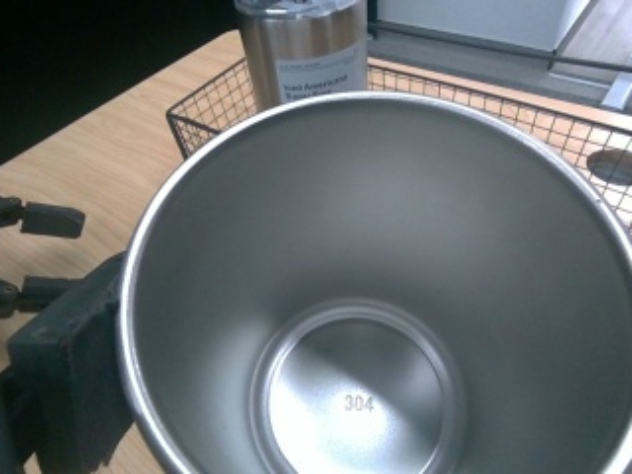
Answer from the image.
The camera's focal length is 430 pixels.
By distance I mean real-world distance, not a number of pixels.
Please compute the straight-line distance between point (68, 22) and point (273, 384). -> About 126.8 cm.
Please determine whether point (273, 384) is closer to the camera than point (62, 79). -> Yep.
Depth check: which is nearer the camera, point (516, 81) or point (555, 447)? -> Point (555, 447) is closer.
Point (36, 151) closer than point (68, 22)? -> Yep.
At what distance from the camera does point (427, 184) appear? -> 9.3 cm or so.
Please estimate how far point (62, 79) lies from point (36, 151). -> 74.8 cm
